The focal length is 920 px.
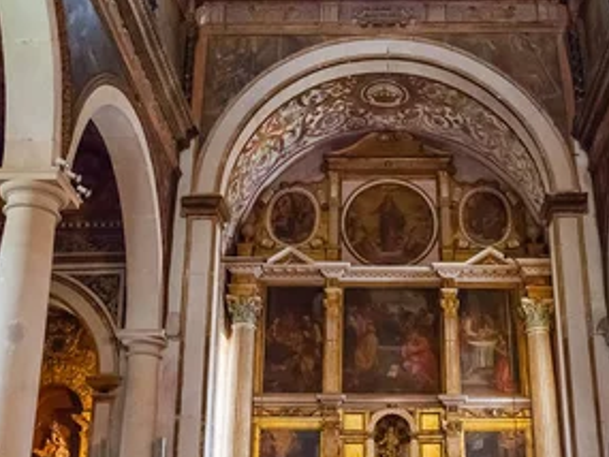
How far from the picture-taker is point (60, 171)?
7154mm

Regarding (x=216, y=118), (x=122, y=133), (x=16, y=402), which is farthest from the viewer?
(x=216, y=118)

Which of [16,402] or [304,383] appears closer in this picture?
[16,402]

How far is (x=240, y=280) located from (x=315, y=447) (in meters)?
2.67

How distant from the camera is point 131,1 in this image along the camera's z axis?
9.18 metres

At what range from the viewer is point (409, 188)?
48.1ft

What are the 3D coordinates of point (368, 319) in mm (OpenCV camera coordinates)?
(976, 1380, 13922)

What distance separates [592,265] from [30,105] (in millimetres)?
6791

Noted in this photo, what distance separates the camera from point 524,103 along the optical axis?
1201cm

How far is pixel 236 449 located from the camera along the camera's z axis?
41.6ft

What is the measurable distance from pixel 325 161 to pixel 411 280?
236cm

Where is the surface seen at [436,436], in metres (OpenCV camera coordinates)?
(1.90, 2.99, 12.99)

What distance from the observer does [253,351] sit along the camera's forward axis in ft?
43.9

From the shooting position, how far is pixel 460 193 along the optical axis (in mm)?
14595

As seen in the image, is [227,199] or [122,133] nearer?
[122,133]

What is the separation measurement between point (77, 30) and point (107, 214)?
14.9 ft

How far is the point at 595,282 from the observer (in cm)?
1087

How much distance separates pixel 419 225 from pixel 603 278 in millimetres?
4085

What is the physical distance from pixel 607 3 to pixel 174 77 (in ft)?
16.7

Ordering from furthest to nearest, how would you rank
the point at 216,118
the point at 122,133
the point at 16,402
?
the point at 216,118 → the point at 122,133 → the point at 16,402

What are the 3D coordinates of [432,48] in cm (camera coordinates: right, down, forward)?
(172, -241, 1243)

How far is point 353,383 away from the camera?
1354 cm

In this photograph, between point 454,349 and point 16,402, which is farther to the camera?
point 454,349
